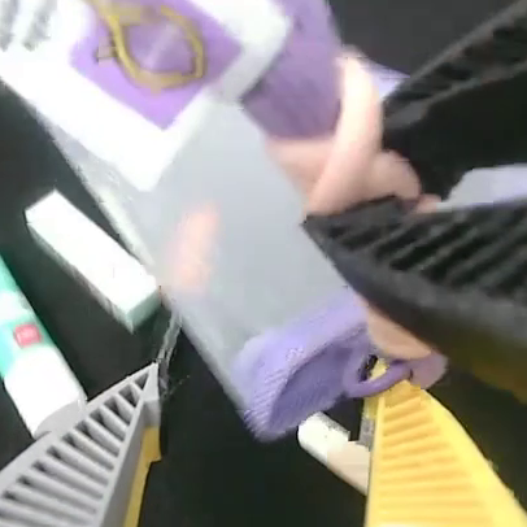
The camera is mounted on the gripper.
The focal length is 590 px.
The width across the white eraser at (96, 260) works out to 1.9 cm.
The true length of the white eraser at (96, 260), not its pixel size, is 6.4 cm.
Taking depth into account, the white eraser at (96, 260) and the glue stick at (5, 331) are 4.1 cm apart.
